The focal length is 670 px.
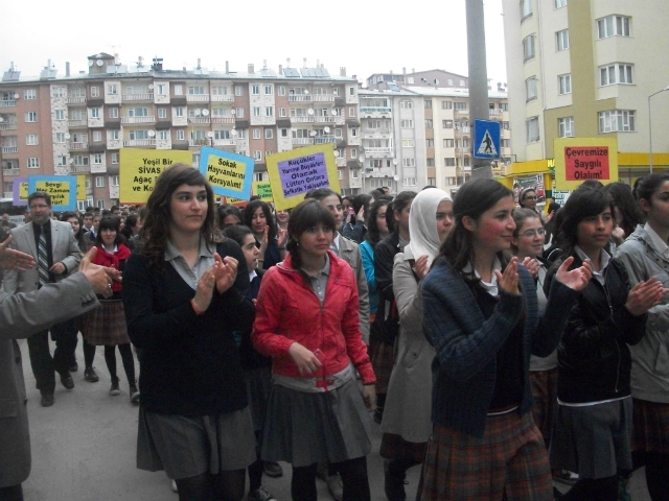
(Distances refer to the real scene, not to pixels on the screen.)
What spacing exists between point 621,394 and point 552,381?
1194 mm

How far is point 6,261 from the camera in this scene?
11.3 feet

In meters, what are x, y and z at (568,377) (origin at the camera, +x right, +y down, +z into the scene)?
(1.21, 0.66, 3.47)

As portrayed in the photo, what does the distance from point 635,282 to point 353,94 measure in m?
78.5

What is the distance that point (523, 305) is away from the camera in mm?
2844

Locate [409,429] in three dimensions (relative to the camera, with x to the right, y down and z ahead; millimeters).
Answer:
(463, 1112, 4148)

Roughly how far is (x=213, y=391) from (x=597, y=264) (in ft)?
6.92

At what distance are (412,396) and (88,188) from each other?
253 feet

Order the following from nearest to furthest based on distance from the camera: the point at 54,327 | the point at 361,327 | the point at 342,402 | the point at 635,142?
1. the point at 342,402
2. the point at 361,327
3. the point at 54,327
4. the point at 635,142

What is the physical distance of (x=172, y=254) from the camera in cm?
333

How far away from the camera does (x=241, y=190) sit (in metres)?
8.92

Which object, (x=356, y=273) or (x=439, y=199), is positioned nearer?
(x=439, y=199)

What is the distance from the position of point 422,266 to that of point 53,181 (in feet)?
39.3

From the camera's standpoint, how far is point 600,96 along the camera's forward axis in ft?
117

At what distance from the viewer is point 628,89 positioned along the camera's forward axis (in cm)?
3503

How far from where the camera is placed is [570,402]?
3.44m

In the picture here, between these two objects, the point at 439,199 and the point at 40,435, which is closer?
the point at 439,199

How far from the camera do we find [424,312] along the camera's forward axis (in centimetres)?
297

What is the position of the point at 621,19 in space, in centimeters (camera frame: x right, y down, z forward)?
(1512, -1220, 3525)

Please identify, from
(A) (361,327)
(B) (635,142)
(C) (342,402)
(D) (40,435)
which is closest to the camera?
(C) (342,402)

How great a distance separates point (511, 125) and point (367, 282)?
128 feet

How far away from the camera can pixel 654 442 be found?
11.9 feet

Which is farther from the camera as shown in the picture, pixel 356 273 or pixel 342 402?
pixel 356 273
